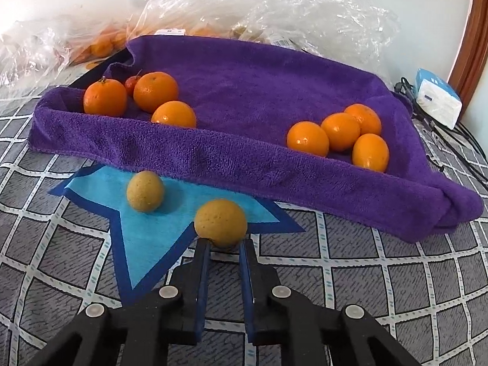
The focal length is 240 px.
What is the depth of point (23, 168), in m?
0.154
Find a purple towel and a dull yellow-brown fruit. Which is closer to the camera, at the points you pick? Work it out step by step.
Purple towel: at (246, 91), depth ≈ 23.6 cm
Dull yellow-brown fruit: at (220, 221), depth ≈ 11.8 cm
Depths: 11.8 < 23.6
Closer to the camera: dull yellow-brown fruit
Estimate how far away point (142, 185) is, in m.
0.131
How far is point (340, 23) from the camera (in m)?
0.284
